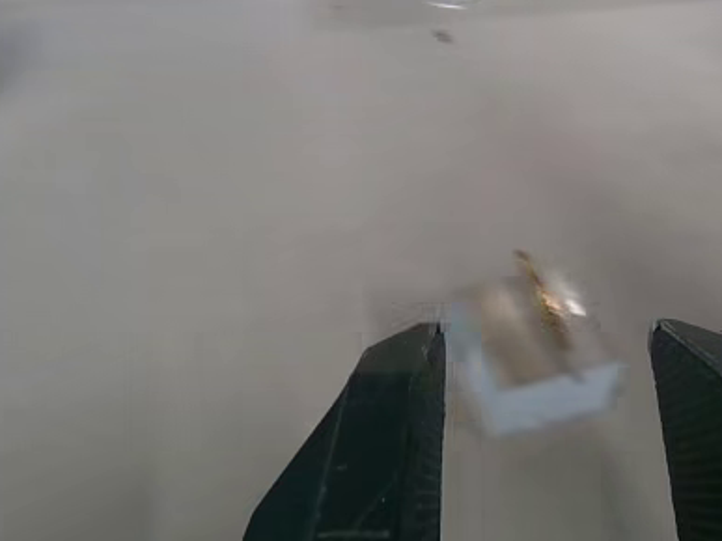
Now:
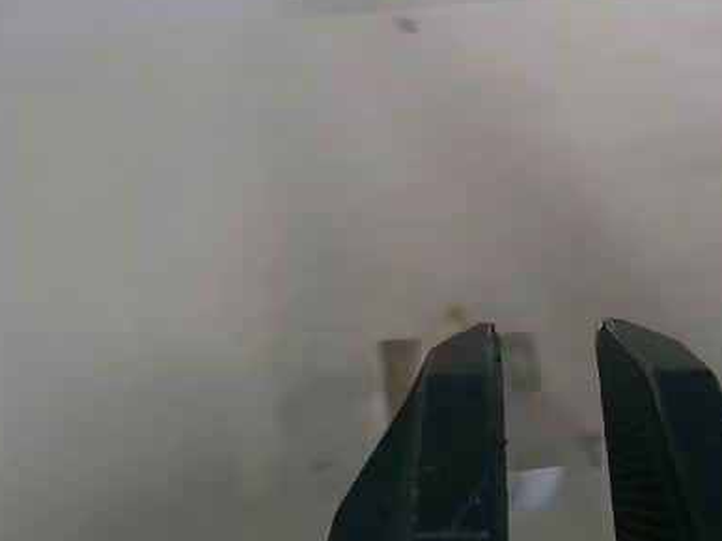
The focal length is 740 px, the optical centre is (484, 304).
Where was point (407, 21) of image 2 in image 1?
[439, 34]
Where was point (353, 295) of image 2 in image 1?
[401, 259]
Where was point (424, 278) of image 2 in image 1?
[461, 246]
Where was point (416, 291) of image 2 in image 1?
[455, 256]
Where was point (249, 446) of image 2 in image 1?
[317, 376]
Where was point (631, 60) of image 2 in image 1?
[641, 66]
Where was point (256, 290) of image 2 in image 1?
[317, 253]
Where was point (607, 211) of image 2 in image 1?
[621, 193]
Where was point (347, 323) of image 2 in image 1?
[397, 281]
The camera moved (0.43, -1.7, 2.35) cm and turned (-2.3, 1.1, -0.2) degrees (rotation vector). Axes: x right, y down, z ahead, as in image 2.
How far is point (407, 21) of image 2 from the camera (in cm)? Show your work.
In image 1: (439, 34)
Lens distortion: small
With the camera's turn undone = (439, 34) rotated by (2.3, -1.1, 0.2) degrees = (425, -1)
Shift in y = -1 - 21 = -22 px
Pixels from centre = -1 - 304 = -305 px
Depth = (focal length · move down - pixels from centre · move ahead) / shift = (740 · (-1.7) - (-305) · 2.35) / (-22) = (-1258 - (-716.75)) / (-22) = -541.25 / (-22) = 24.6 cm
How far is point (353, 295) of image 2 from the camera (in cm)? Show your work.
In image 1: (401, 259)
Lens distortion: small
With the camera's turn undone = (401, 259) rotated by (2.3, -1.1, 0.2) degrees = (386, 229)
Shift in y = 229 - 295 = -66 px
Pixels from centre = 229 - 304 = -75 px
Depth = (focal length · move down - pixels from centre · move ahead) / shift = (740 · (-1.7) - (-75) · 2.35) / (-66) = (-1258 - (-176.25)) / (-66) = -1081.75 / (-66) = 16.4 cm
